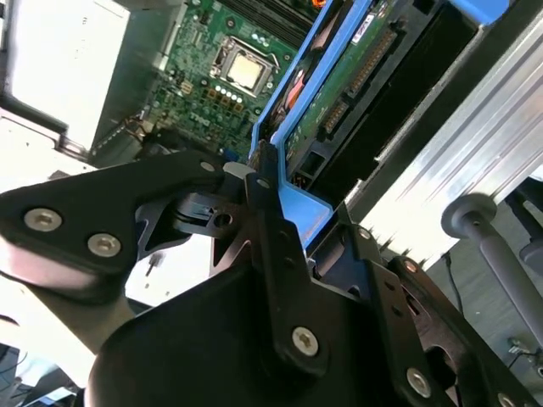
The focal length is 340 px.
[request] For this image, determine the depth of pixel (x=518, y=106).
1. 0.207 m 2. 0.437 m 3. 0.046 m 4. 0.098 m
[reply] 2. 0.437 m
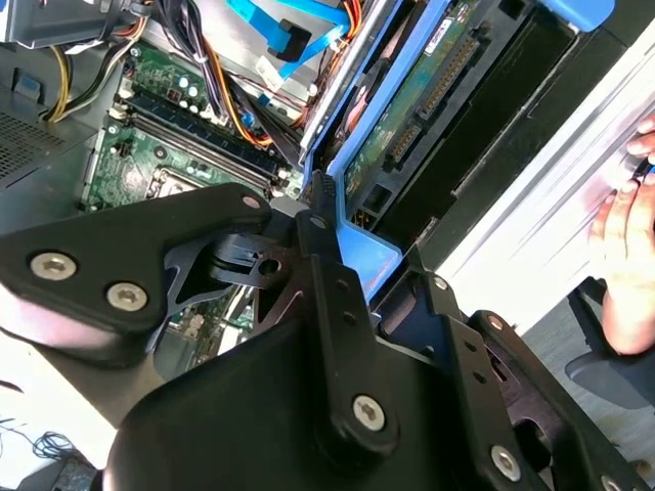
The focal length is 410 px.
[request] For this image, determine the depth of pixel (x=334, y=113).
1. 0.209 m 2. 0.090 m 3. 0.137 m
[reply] 1. 0.209 m
